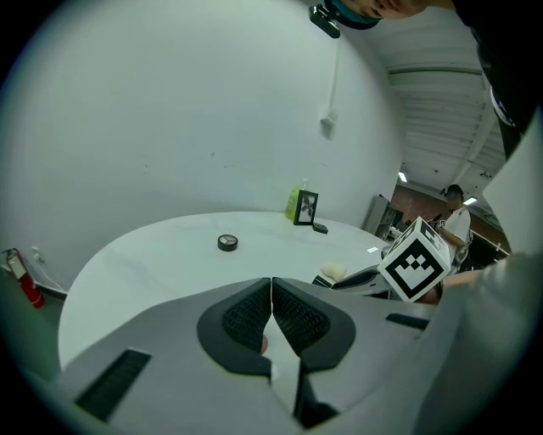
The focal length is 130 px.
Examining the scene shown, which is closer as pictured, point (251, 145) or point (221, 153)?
point (221, 153)

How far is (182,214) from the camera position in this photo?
47.2cm

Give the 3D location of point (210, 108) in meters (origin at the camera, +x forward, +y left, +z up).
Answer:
(0.373, 0.227, 0.407)

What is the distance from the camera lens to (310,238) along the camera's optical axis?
0.47m

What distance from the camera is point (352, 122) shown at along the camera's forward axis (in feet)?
2.30

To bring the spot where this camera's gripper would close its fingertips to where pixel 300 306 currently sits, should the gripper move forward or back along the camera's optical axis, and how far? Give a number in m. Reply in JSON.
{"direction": "back", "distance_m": 0.039}

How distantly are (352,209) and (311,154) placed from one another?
73.0 centimetres

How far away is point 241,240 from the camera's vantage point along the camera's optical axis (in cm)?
35.8

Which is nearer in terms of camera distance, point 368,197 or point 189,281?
point 189,281

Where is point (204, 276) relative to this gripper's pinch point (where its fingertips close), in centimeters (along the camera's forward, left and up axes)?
(10.0, 13.2, -5.9)

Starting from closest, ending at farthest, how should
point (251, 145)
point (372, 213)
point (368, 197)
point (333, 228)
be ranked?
point (251, 145), point (333, 228), point (368, 197), point (372, 213)

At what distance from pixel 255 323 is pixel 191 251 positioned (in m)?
0.25

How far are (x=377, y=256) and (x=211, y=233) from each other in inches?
25.18

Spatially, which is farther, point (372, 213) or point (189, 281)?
point (372, 213)

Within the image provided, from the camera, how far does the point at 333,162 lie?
748mm

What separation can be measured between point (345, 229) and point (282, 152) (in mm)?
553

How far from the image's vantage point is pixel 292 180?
25.88 inches

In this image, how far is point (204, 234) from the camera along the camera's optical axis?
33.4cm

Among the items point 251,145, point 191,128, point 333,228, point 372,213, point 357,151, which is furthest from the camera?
point 372,213

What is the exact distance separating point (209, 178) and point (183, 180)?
100 millimetres

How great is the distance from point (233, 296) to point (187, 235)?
1.001ft

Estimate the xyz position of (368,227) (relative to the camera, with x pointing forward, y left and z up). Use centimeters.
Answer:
(131.1, -115.9, -13.2)

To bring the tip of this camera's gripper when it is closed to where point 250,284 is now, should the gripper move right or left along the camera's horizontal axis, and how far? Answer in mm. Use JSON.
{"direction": "left", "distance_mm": 24}

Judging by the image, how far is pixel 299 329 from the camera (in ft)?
0.23

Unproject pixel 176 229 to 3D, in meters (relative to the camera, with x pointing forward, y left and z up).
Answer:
(0.315, 0.267, -0.039)

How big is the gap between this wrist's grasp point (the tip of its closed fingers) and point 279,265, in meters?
0.20

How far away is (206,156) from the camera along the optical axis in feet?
1.45
